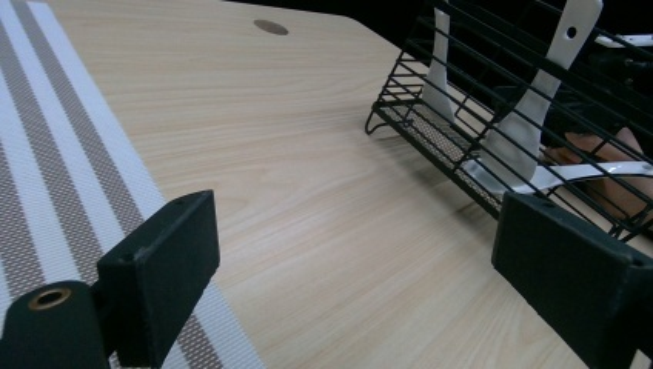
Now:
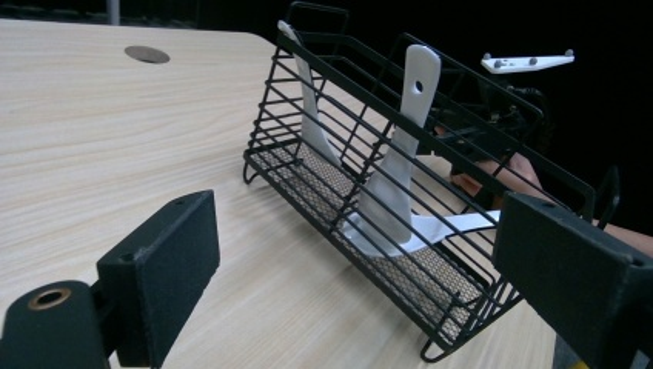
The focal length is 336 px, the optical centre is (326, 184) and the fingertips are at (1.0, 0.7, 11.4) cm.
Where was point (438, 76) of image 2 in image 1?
[594, 23]
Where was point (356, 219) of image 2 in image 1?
[482, 158]
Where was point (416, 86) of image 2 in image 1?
[567, 33]
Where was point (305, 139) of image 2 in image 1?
[424, 99]
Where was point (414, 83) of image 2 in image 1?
[566, 30]
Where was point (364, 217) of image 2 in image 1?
[492, 155]
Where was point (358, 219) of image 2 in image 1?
[483, 158]
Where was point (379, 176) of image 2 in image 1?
[514, 116]
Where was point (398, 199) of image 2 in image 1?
[529, 137]
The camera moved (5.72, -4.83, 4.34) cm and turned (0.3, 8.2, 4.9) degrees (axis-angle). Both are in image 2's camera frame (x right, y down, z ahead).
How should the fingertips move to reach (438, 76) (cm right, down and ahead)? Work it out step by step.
Match in image 1: (594, 23)
Lens distortion: small
With the camera's turn undone = (594, 23) rotated by (-0.3, -8.2, -4.9) degrees = (510, 21)
Parallax in x = 510 − 438 = 72 px
Pixels from centre = 510 − 326 = 184 px
Depth = (focal length × move right − pixels from centre × move ahead) ÷ parallax = (336 × 5.72 − 184 × 4.34) ÷ 72 = (1921.92 − 798.56) ÷ 72 = 1123.36 ÷ 72 = 15.6 cm
Right of the camera = (x − centre x) × depth ÷ focal length = (438 − 326) × 15.6 ÷ 336 = 5.2 cm
Down from the camera = (y − centre y) × depth ÷ focal length = (76 − 184) × 15.6 ÷ 336 = -5.0 cm
Offset = (right, down, depth) − fingertips = (5.2, -5.0, 15.6) − (1.0, 0.7, 11.4) = (4.2, -5.7, 4.2) cm
Between the fingers? no
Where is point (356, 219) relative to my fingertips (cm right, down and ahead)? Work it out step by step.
Match in image 1: (482, 158)
Lens distortion: small
With the camera's turn undone = (482, 158) rotated by (-0.3, -8.2, -4.9) degrees = (424, 151)
Parallax in x = 424 − 356 = 68 px
Pixels from centre = 424 − 326 = 98 px
Depth = (focal length × move right − pixels from centre × move ahead) ÷ parallax = (336 × 5.72 − 98 × 4.34) ÷ 68 = (1921.92 − 425.32) ÷ 68 = 1496.6 ÷ 68 = 22.0 cm
Right of the camera = (x − centre x) × depth ÷ focal length = (356 − 326) × 22.0 ÷ 336 = 2.0 cm
Down from the camera = (y − centre y) × depth ÷ focal length = (219 − 184) × 22.0 ÷ 336 = 2.3 cm
Offset = (right, down, depth) − fingertips = (2.0, 2.3, 22.0) − (1.0, 0.7, 11.4) = (1.0, 1.6, 10.6) cm
Between the fingers? no
